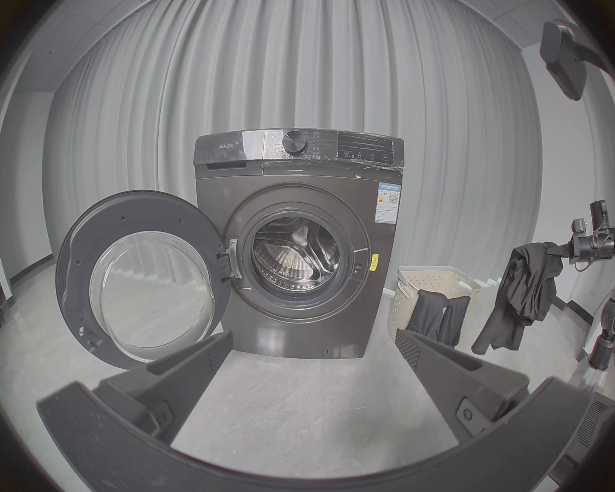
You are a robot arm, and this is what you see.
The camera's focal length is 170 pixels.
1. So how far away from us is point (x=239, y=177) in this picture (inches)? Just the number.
17.2
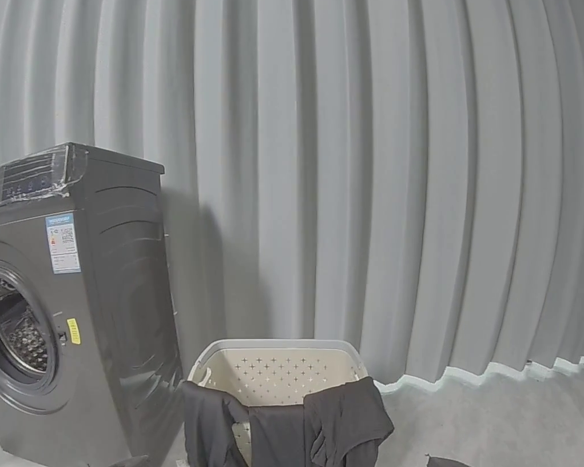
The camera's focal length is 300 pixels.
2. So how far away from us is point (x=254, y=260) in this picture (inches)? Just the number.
43.0
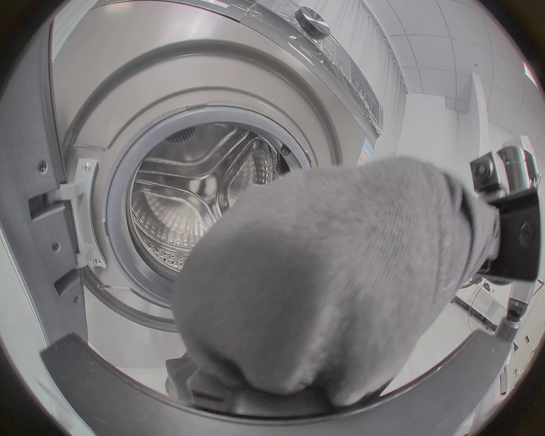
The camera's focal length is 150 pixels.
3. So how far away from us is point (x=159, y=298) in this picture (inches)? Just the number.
6.9
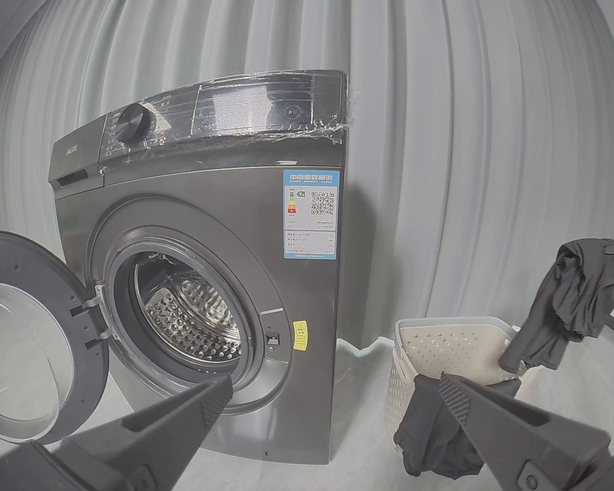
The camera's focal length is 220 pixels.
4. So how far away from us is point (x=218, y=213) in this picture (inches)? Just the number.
11.4
